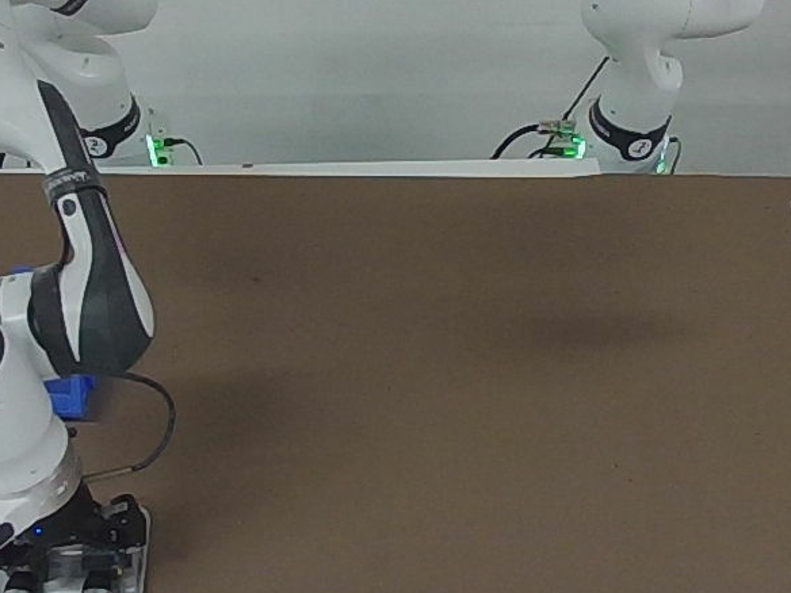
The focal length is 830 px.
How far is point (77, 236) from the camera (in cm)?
70.1
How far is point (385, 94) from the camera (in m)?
1.906
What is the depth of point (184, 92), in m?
1.862
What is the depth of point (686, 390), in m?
1.026
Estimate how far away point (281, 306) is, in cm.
110.1
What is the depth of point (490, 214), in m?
1.206
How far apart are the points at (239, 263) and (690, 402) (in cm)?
61.0
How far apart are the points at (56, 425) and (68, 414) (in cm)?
31.1
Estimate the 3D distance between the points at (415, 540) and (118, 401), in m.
0.394
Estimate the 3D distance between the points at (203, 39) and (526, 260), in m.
0.981
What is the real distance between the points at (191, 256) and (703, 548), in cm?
73.5
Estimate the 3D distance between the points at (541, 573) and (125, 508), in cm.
44.0
